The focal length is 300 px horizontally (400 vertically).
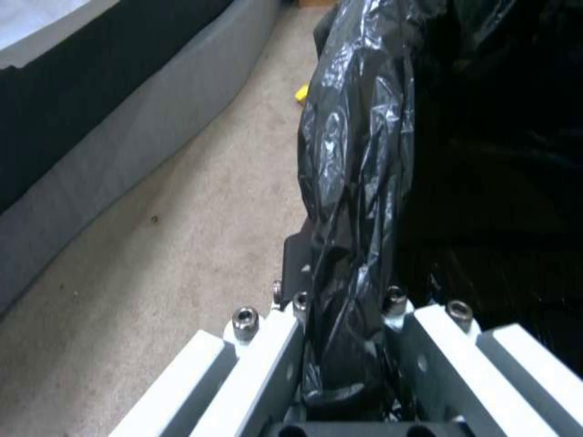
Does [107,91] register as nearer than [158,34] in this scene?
Yes

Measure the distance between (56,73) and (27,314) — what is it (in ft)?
1.15

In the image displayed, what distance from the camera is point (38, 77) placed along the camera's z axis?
0.47 m

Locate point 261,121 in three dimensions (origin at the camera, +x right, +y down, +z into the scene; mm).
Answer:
(-88, -221, 867)

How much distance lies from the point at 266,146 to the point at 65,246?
1.645 ft

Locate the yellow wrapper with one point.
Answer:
(302, 92)

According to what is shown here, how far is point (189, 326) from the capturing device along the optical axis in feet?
1.68

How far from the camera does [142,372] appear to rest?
1.564ft

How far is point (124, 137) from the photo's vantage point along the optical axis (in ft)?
2.27

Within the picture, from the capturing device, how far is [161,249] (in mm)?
622

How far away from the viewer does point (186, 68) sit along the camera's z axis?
2.518ft

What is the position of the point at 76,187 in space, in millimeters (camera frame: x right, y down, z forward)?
(-474, -57, 645)

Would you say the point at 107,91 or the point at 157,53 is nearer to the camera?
the point at 107,91

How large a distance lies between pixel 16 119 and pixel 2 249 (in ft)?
0.69

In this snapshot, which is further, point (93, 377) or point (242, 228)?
point (242, 228)

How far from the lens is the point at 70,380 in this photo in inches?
19.03

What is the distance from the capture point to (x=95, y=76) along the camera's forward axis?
557 mm

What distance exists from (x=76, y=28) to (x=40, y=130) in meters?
0.15
